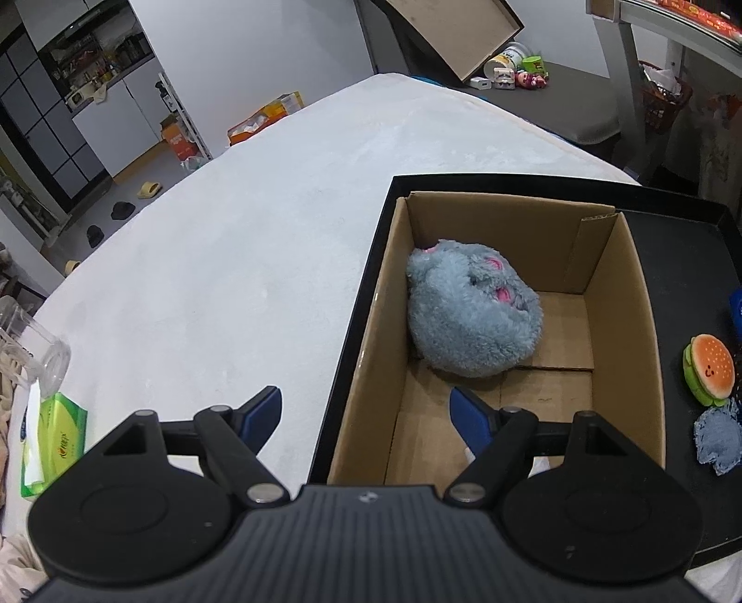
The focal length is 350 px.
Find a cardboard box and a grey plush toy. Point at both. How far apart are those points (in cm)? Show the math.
Cardboard box: at (617, 297), depth ≈ 17.8 cm
Grey plush toy: at (469, 316), depth ≈ 18.7 cm
Gap in the image plane ≈ 10.4 cm
Depth gap = 18.7 - 17.8 = 0.9 cm
Distance = √(gap in the image plane² + depth gap²) = √(10.4² + 0.9²) = 10.4 cm
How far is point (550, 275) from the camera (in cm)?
23.8
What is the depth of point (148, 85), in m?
1.667
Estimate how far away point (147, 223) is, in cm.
52.3
